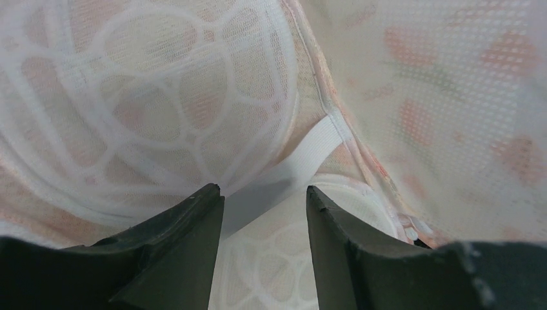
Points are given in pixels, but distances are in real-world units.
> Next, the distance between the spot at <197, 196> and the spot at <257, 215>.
2.2 inches.
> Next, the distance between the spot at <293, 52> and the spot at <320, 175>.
3.1 inches.
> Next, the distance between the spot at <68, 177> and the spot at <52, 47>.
2.2 inches.
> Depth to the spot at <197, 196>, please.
4.7 inches.
